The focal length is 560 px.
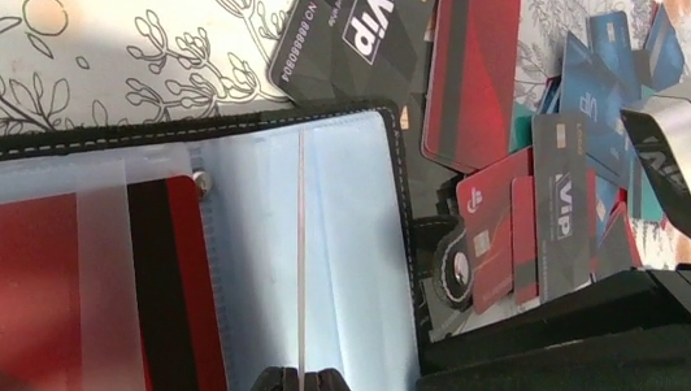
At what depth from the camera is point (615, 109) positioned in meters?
0.329

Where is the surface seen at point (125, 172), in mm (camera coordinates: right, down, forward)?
(-45, -5, 112)

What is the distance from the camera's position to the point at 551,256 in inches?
10.44

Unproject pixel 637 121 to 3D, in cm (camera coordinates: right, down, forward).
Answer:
(8.4, -2.1, 17.1)

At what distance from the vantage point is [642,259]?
1.244ft

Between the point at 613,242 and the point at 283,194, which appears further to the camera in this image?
the point at 613,242

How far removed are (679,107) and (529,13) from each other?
0.130 meters

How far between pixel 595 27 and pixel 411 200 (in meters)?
0.194

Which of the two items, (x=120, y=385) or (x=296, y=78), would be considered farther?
(x=296, y=78)

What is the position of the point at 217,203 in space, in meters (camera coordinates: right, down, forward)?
(-0.031, 0.002, 0.133)

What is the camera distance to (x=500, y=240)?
23.5 centimetres

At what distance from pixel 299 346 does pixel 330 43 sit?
8.9 cm

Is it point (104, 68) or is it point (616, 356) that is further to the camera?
point (616, 356)

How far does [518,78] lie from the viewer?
0.262 m

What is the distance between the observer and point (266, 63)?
0.508 ft

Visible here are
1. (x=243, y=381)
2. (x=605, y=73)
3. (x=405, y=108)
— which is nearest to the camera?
(x=243, y=381)

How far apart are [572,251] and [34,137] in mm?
247

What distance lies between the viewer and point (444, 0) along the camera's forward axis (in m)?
0.212

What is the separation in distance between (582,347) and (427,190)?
0.237 ft

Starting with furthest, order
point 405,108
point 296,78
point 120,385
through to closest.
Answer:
point 405,108 > point 296,78 > point 120,385

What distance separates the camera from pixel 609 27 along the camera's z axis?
335 millimetres

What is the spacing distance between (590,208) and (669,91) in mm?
140

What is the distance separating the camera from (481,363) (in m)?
0.175
